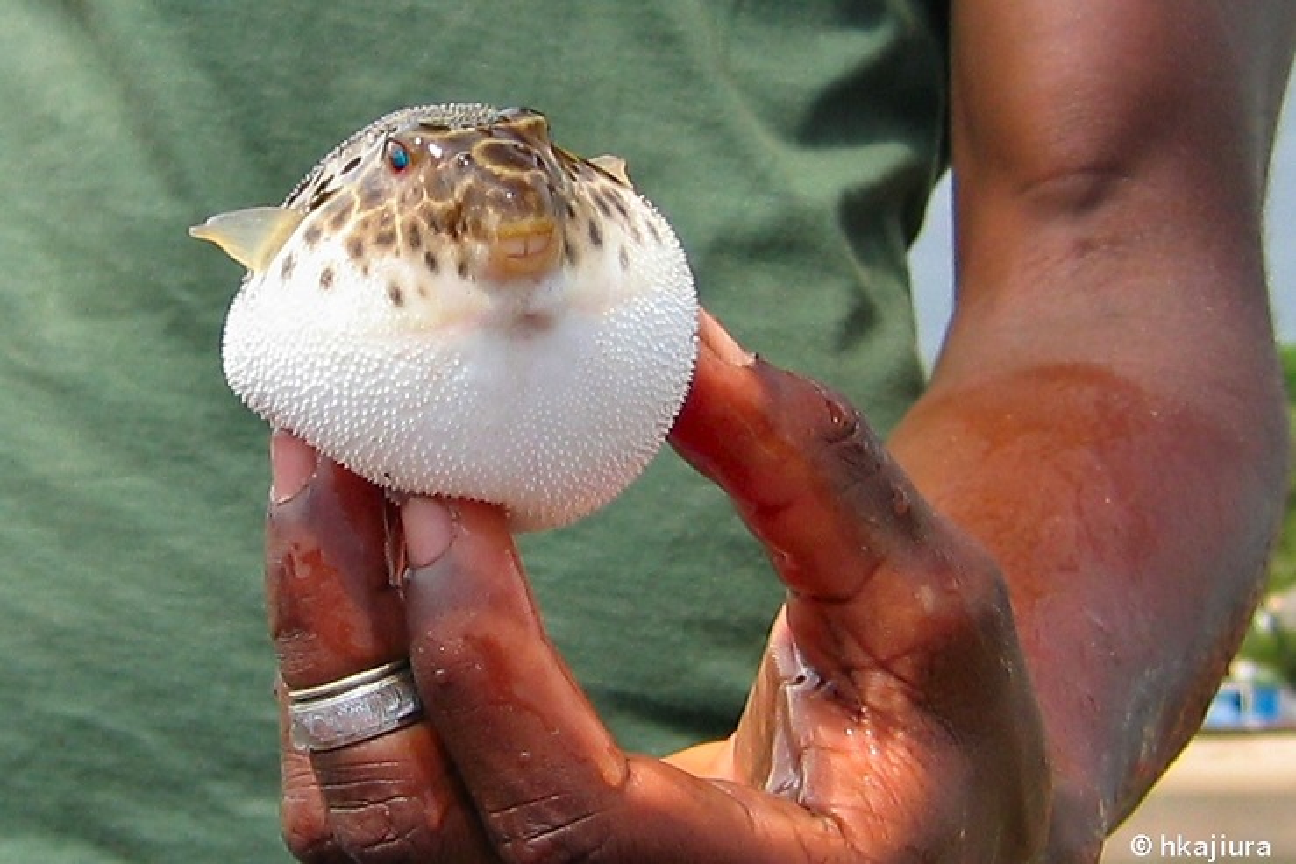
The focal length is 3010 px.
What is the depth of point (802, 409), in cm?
49.4
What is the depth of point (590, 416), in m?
0.46
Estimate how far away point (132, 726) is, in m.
0.64
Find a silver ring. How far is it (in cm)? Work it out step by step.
Location: (353, 708)
Edges: (288, 728), (416, 689)
Size in pixels = √((416 - 288)² + (728 - 689)²) = 134 px
Physical size ≈ 2.1 cm
Distance = focal length × physical size / size in pixels = 3010 × 2.1 / 134 = 47.2 cm
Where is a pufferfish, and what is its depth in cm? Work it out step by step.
Location: (465, 314)
Edges: (192, 230), (690, 374)
Size in pixels = √((690 - 192)² + (374 - 230)²) = 518 px
Physical size ≈ 7.9 cm
Distance = focal length × physical size / size in pixels = 3010 × 7.9 / 518 = 45.9 cm
